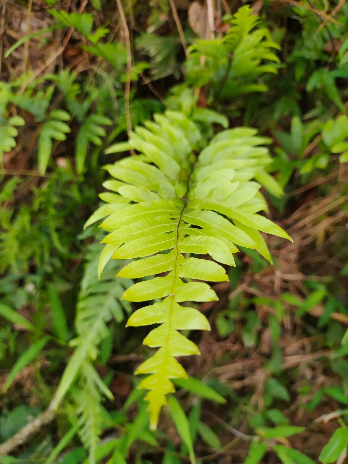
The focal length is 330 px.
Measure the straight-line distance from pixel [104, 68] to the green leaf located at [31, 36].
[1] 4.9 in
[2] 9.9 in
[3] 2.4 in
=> [1] 4.9 in
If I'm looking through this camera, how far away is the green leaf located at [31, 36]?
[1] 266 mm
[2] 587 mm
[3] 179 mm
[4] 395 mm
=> [4] 395 mm
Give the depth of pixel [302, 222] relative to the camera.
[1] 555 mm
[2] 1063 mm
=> [1] 555 mm
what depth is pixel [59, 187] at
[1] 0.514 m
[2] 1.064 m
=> [1] 0.514 m
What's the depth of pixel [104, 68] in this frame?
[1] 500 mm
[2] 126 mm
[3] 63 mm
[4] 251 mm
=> [1] 500 mm
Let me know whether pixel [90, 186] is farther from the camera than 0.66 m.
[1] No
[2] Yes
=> [1] No
